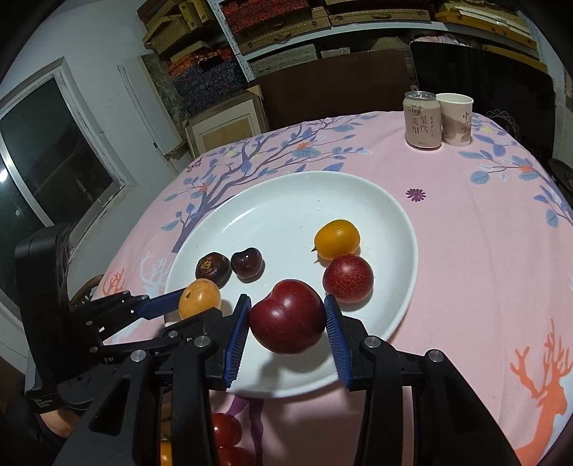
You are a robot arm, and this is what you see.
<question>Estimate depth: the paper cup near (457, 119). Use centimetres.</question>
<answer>23.1 cm.</answer>
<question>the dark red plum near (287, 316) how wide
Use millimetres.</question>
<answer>39 mm.</answer>
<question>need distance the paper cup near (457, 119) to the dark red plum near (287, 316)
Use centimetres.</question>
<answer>38.1 cm.</answer>
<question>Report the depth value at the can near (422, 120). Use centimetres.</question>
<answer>25.4 cm.</answer>
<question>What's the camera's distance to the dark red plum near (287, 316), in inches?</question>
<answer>3.8 in.</answer>
